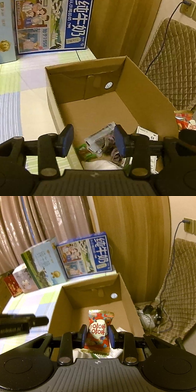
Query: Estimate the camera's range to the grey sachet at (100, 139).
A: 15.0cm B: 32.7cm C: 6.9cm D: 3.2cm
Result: B
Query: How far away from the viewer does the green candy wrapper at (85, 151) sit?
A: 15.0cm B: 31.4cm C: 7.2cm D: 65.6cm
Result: B
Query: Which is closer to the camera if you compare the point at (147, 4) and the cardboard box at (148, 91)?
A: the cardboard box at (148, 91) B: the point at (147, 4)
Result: A
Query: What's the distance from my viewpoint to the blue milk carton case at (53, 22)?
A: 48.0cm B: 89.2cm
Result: A
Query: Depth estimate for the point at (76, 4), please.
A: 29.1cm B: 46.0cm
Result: B
